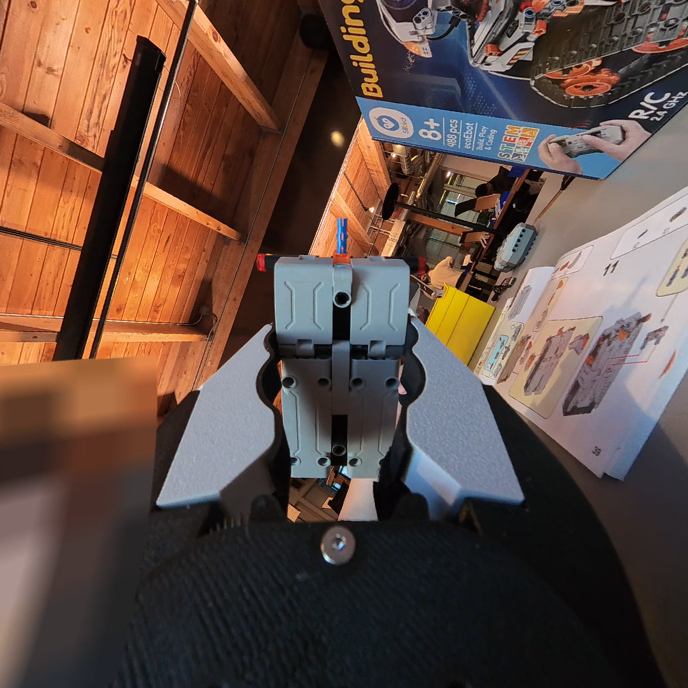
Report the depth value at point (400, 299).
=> 122 mm.
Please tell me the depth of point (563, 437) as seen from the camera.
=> 132 mm.
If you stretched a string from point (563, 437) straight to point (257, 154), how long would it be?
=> 4009 mm.
